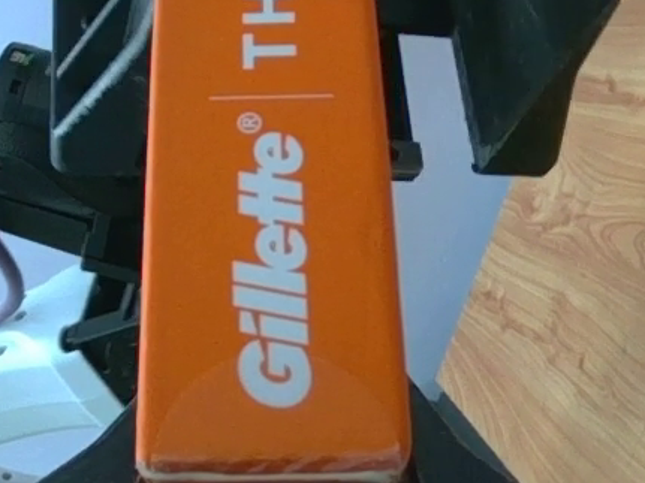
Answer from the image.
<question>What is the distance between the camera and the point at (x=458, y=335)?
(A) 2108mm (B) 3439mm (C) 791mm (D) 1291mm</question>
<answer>C</answer>
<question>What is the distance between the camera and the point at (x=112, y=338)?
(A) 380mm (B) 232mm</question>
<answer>A</answer>
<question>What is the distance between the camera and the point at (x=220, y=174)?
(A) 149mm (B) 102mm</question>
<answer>B</answer>
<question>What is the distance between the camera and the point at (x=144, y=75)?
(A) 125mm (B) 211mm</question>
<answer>B</answer>
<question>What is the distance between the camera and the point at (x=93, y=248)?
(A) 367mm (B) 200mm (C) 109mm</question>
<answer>A</answer>
